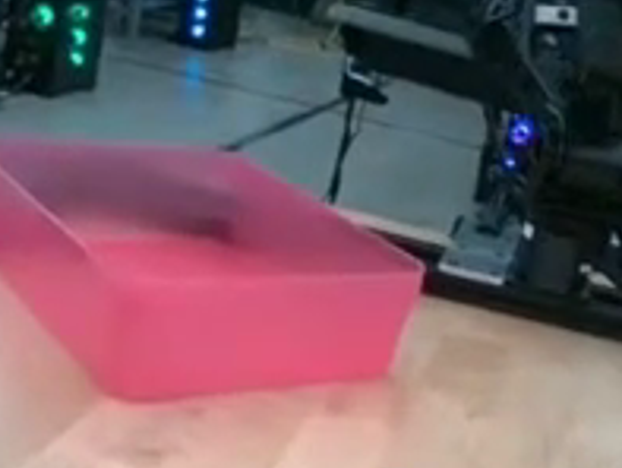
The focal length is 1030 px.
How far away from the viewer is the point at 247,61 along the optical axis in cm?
544.4

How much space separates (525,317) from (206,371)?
0.946ft

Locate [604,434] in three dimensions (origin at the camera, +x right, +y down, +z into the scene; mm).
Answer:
(168, 115, 567)

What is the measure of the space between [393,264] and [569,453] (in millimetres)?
154

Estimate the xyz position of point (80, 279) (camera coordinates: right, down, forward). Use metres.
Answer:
(-0.109, 0.024, 0.543)

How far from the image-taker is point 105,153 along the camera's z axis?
2.480 ft

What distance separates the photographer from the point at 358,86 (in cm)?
133.1

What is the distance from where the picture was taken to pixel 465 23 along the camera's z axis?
1.213m

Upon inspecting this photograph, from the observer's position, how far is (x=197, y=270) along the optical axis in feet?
2.366

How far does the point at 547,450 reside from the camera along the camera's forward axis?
53.9 centimetres

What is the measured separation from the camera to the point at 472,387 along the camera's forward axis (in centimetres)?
60.8

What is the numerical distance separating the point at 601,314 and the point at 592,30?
255mm

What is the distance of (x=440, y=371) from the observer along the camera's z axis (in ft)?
2.043

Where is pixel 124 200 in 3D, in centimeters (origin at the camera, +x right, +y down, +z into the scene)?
(-12.4, -2.1, 76.7)

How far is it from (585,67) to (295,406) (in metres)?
0.241

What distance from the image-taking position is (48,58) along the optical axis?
4.735 m
